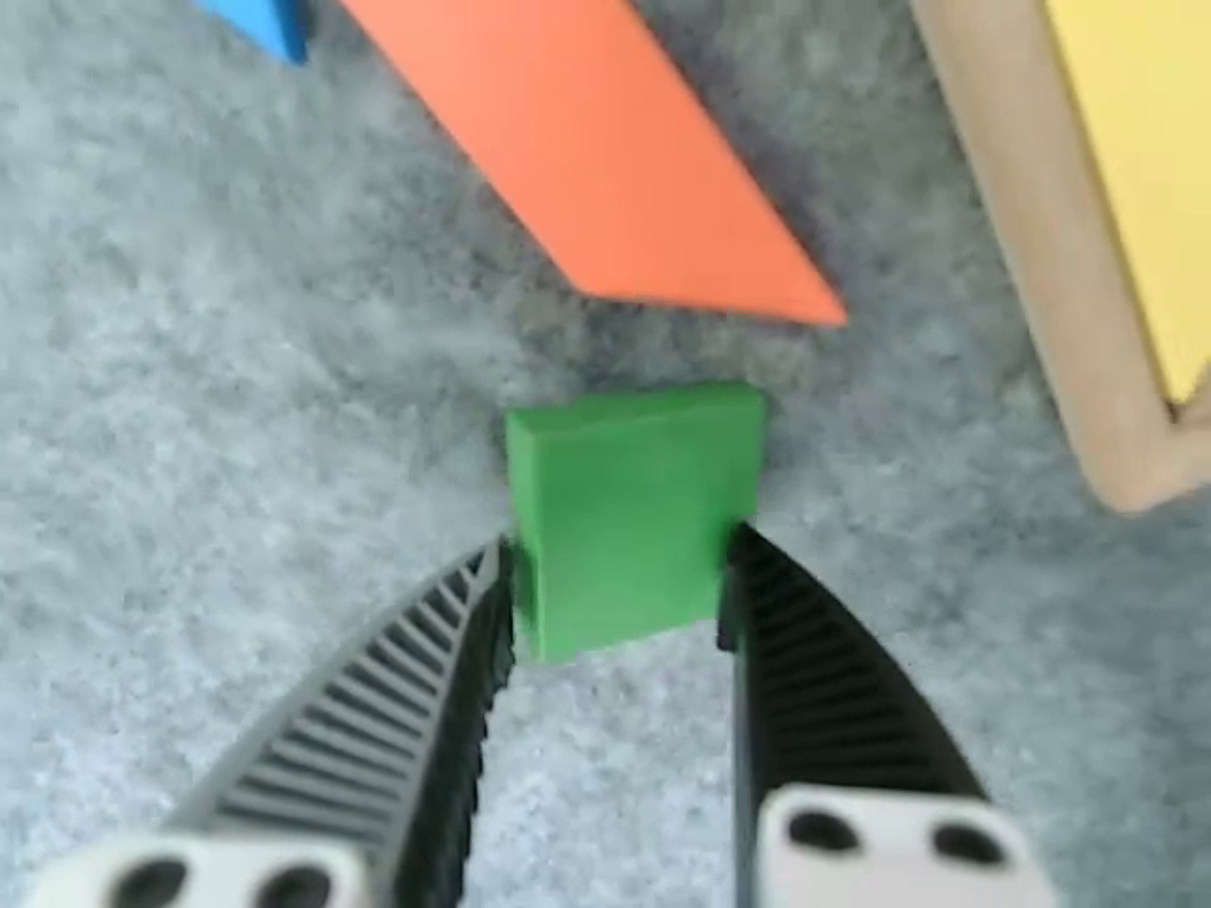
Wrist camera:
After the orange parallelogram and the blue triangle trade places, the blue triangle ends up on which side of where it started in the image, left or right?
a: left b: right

b

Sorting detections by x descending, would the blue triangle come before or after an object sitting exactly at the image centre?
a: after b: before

a

